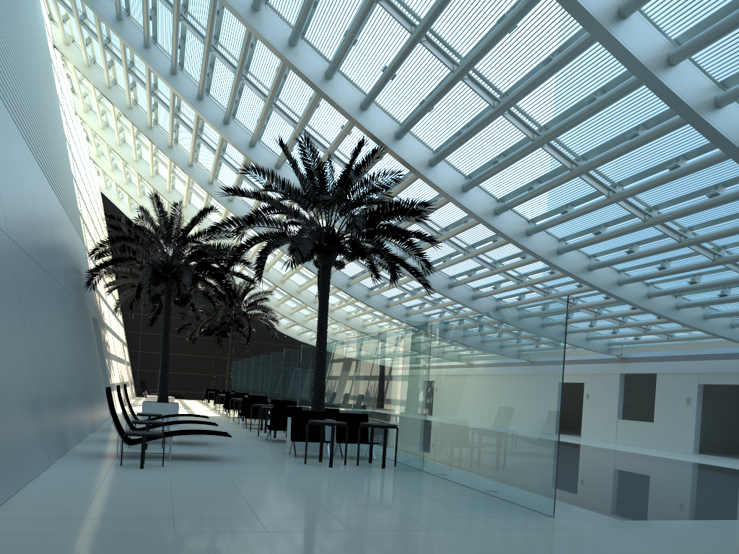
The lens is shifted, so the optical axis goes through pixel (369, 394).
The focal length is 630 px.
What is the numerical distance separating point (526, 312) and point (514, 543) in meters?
3.46

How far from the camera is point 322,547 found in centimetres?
538

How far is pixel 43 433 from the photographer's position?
29.3ft

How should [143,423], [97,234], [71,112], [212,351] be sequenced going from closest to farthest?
[143,423]
[71,112]
[97,234]
[212,351]

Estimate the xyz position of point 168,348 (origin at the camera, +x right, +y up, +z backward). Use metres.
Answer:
(-5.90, 1.33, -18.46)

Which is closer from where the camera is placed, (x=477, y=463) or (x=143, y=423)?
(x=477, y=463)

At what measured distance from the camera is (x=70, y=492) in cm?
714

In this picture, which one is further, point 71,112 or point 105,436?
point 71,112

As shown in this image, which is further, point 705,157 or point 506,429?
point 705,157

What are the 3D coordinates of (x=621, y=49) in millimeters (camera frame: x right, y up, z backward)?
(3371, 4608, -8409)

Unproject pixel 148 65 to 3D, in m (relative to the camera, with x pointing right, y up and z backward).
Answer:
(-6.32, 9.40, -17.98)

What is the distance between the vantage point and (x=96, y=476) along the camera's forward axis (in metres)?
8.35

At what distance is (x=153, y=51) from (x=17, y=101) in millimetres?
7473

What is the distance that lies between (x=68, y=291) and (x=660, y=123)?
12.7 metres

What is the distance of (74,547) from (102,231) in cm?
3383

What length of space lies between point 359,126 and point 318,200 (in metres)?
2.12

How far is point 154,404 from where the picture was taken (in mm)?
17826

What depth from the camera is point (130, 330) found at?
41.1 m

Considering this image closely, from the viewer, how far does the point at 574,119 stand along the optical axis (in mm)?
10532

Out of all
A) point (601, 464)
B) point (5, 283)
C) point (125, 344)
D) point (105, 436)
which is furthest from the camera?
point (125, 344)

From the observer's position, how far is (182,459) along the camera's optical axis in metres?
10.6

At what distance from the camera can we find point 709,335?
18835mm

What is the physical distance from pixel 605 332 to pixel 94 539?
2086cm
